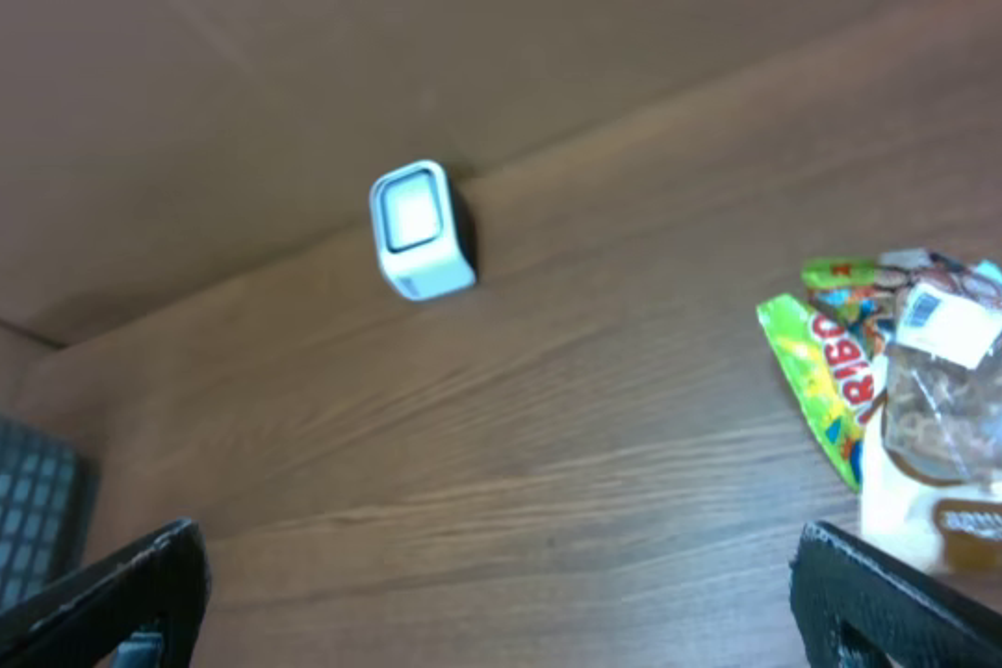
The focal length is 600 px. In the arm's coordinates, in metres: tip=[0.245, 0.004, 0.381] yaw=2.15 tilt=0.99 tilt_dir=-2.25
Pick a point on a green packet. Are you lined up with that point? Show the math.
Green packet: pixel (819, 351)
Going straight down, the gripper lands at: (740, 629)
Offset right in the picture ≈ 0.085 m
Offset up in the picture ≈ 0.168 m
Picture right, in the arm's axes = (cos(yaw), sin(yaw)) = (cos(2.15), sin(2.15)) = (-0.547, 0.837)
Picture up, in the arm's axes = (-sin(yaw), cos(yaw)) = (-0.837, -0.547)
Move = offset right × picture right + offset up × picture up = 0.085 × (-0.547, 0.837) + 0.168 × (-0.837, -0.547) = (-0.187, -0.021) m
Target = tip + move = (0.245, 0.004) + (-0.187, -0.021) = (0.058, -0.017) m
Distance to move = √((-0.187)² + (-0.021)²) = 0.188 m
Lined up (within 0.02 m)? 0.188 ≥ 0.02, so no
